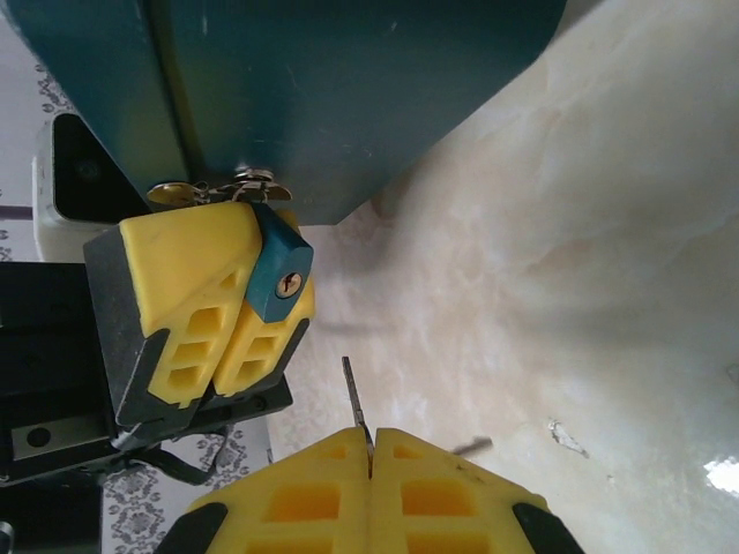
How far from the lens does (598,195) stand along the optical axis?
0.097 meters

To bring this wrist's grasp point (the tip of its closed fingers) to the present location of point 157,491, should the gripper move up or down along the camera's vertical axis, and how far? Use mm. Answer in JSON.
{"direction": "down", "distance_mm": 276}

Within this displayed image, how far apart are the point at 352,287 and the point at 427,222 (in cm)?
9.2

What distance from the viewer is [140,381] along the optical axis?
0.397 feet

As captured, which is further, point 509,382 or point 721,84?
point 509,382

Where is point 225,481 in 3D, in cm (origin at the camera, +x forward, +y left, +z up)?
(71.2, 22.7, -31.5)

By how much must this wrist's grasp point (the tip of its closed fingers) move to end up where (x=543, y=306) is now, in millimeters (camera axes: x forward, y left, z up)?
(24, -44, 29)

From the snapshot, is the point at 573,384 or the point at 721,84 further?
the point at 573,384

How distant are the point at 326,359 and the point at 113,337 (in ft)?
0.670

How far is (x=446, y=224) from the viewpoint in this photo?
0.153m

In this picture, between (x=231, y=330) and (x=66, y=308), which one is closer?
(x=231, y=330)

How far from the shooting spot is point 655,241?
87 mm

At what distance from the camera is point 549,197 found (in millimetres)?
110

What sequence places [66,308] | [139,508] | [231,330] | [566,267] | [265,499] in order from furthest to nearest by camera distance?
[139,508], [66,308], [231,330], [566,267], [265,499]

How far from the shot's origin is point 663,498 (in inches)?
3.68

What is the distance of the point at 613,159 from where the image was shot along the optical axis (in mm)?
92

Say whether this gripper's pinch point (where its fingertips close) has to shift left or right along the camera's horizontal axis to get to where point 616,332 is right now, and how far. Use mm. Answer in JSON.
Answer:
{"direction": "right", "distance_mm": 53}

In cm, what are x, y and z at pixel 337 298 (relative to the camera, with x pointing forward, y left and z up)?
(27.4, 1.9, -1.0)

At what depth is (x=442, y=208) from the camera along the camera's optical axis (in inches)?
6.04

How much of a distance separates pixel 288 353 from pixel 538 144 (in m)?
0.103

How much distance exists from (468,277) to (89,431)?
13.4cm

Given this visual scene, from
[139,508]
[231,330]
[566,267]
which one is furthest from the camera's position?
[139,508]

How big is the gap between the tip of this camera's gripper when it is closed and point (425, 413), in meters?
0.101

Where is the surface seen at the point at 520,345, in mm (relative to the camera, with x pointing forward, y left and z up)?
(127, -42, -18)

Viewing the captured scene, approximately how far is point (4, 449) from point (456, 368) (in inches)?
5.60

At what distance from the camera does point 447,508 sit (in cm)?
7.3

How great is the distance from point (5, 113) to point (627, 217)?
32.47 inches
